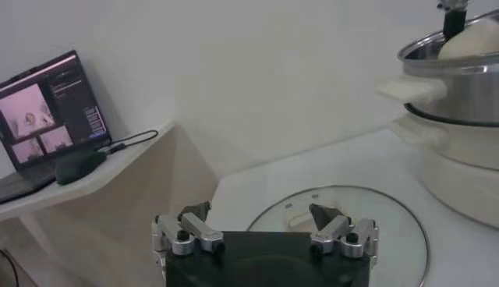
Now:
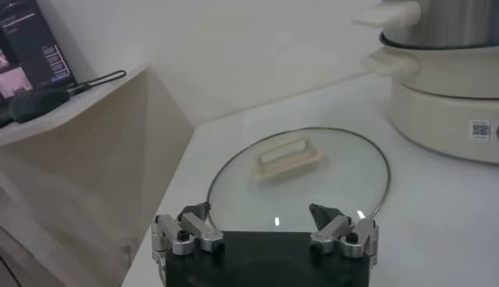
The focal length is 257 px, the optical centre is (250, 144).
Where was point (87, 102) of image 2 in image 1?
[123, 164]
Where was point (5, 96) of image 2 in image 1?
[48, 151]
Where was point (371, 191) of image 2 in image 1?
[409, 264]
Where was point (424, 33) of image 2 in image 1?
[452, 108]
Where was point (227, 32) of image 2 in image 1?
[251, 90]
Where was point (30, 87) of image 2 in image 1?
[70, 143]
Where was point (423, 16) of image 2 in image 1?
[449, 93]
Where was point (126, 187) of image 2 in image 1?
[150, 237]
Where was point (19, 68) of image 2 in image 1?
[63, 127]
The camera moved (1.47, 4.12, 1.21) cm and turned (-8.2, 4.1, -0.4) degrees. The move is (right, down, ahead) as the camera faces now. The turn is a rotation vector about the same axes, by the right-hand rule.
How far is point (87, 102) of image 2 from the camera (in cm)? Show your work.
In image 1: (123, 164)
Lens distortion: small
Without the rotation = (123, 164) rotated by (8.2, -4.1, 0.4) degrees = (99, 126)
Disparity in y = 126 - 102 = 24 px
Pixels from centre = 126 - 144 = -18 px
Depth = (focal length * move down - pixels from centre * move ahead) / disparity = (257 * 4.12 - (-18) * 1.21) / 24 = (1058.84 - (-21.78)) / 24 = 1080.62 / 24 = 45.0 cm
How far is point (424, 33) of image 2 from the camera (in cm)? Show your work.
In image 1: (452, 108)
Lens distortion: small
Without the rotation = (452, 108) rotated by (8.2, -4.1, 0.4) degrees = (429, 74)
Disparity in y = 74 - 33 = 41 px
Pixels from centre = 74 - 144 = -70 px
Depth = (focal length * move down - pixels from centre * move ahead) / disparity = (257 * 4.12 - (-70) * 1.21) / 41 = (1058.84 - (-84.7)) / 41 = 1143.54 / 41 = 27.9 cm
